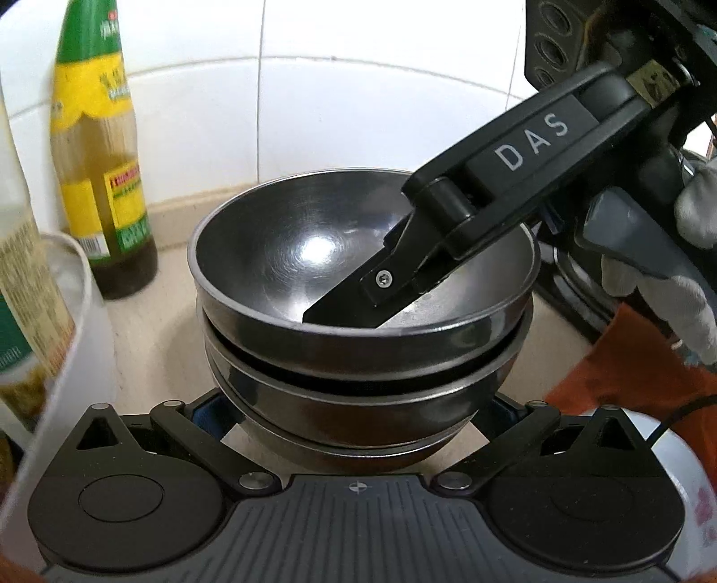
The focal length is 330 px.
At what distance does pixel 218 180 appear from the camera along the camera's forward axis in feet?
0.944

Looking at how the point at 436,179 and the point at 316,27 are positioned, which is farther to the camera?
the point at 316,27

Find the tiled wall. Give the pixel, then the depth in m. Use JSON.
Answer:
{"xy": [359, 112], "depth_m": 0.308}

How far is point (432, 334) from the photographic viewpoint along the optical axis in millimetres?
67

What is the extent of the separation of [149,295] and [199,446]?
0.702 feet

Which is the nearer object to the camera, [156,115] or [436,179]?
[436,179]

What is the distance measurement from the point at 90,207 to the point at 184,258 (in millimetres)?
113

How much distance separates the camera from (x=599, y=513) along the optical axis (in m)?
0.039

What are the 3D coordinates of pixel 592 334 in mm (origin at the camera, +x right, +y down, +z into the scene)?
(215, 30, 250)

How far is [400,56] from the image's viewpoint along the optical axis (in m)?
0.281

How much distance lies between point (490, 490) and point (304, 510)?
0.117ft

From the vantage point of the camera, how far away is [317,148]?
0.315 metres

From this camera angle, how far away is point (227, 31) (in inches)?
7.80

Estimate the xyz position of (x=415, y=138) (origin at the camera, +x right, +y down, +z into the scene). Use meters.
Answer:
(0.070, -0.191, 0.359)

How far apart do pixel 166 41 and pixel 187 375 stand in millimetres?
262

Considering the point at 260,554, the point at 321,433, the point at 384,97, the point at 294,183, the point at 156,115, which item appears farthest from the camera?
the point at 384,97

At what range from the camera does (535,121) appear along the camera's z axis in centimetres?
6.4

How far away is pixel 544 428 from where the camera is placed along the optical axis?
0.245ft
